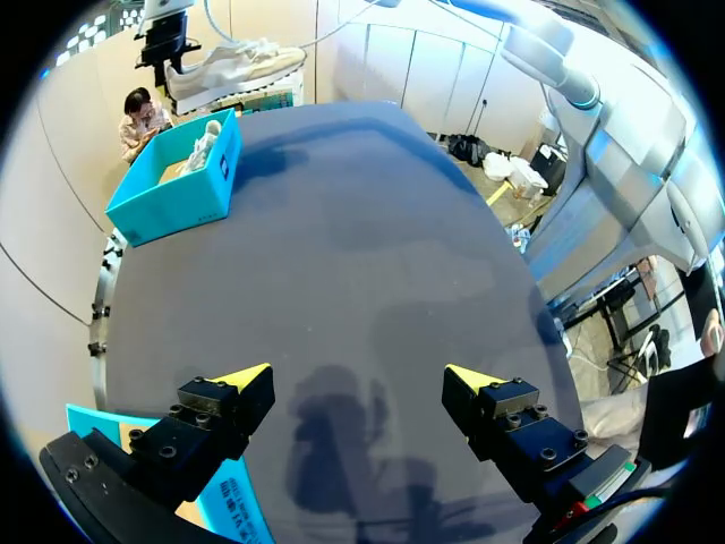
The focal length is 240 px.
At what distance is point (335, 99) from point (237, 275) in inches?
86.12

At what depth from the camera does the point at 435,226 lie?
0.494 metres

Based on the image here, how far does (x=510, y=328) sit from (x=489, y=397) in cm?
39.9

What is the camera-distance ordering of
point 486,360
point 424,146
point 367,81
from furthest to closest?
1. point 367,81
2. point 424,146
3. point 486,360

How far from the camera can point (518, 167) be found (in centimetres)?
181.6

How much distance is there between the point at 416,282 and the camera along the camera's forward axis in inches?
16.47

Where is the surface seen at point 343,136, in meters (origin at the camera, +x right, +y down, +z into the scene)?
(-0.051, -0.450, 0.669)

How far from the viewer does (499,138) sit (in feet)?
6.761

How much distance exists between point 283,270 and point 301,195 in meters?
0.199

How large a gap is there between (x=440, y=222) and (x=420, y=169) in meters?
0.207

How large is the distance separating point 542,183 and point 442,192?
6.845 ft

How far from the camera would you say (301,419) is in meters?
0.290

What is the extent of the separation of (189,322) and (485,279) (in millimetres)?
564

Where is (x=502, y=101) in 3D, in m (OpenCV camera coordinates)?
(1.484, -1.837, 1.648)

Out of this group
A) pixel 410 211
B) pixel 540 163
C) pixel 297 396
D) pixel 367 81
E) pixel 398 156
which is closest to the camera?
pixel 297 396

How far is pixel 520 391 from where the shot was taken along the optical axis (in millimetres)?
67

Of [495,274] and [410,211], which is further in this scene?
[410,211]

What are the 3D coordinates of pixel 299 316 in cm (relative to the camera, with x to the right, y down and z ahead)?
(-9.5, 6.2, 36.8)

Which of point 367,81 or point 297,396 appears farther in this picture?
point 367,81

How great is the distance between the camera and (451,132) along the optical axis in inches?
81.29

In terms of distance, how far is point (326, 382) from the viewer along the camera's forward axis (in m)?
0.321

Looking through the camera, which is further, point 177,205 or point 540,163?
point 540,163

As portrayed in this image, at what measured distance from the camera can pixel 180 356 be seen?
12.07 inches
